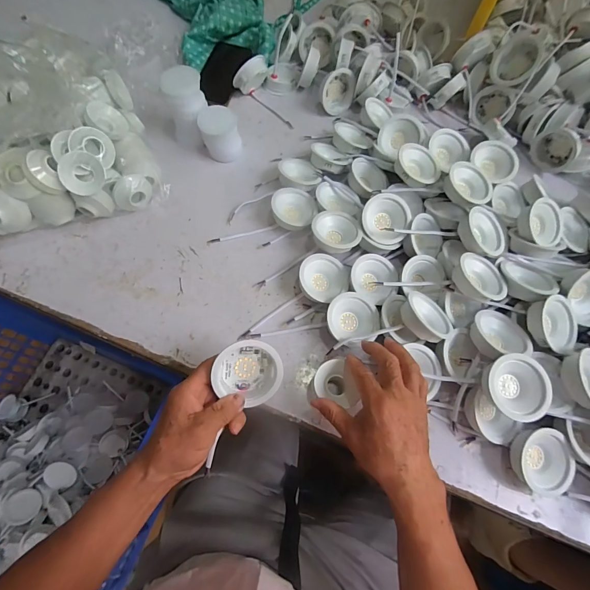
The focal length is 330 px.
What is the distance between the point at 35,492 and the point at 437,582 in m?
0.942

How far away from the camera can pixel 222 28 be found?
0.649 meters

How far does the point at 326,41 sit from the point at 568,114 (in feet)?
1.480

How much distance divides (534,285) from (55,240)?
68.8 centimetres

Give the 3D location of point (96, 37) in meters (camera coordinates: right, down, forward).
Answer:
(-0.372, -0.480, 0.600)

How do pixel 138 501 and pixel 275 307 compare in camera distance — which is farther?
pixel 275 307

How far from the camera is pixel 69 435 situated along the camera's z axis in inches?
35.11

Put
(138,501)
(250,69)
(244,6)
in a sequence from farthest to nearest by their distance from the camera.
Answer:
(244,6)
(250,69)
(138,501)

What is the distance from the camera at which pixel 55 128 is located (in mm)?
438

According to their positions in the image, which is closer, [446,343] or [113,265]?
[446,343]

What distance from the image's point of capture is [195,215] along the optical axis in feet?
1.683

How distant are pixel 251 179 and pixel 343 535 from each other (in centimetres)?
58.6

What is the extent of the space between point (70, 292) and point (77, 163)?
0.594ft

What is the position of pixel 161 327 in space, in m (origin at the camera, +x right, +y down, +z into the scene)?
(-0.184, 0.045, 0.440)

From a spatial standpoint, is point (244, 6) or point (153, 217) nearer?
point (153, 217)

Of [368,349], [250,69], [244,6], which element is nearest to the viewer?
[368,349]

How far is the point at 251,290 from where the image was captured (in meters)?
0.470

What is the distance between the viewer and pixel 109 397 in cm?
103.3

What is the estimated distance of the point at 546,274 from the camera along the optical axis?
1.511 ft

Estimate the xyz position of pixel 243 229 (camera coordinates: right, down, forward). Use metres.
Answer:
(-0.083, -0.103, 0.513)

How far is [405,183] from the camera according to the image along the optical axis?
506mm

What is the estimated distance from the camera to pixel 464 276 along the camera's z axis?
0.423 m

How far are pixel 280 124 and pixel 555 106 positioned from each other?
0.471m
